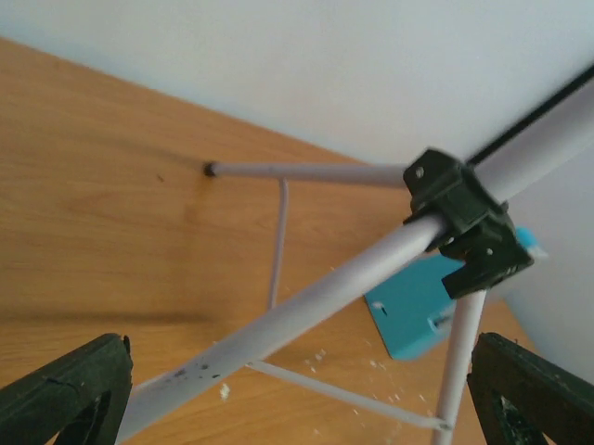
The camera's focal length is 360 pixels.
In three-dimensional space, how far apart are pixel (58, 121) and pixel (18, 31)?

around 4.8 inches

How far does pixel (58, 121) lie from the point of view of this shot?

around 14.0 inches

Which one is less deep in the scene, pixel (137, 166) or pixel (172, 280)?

pixel (172, 280)

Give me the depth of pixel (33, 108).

around 13.7 inches

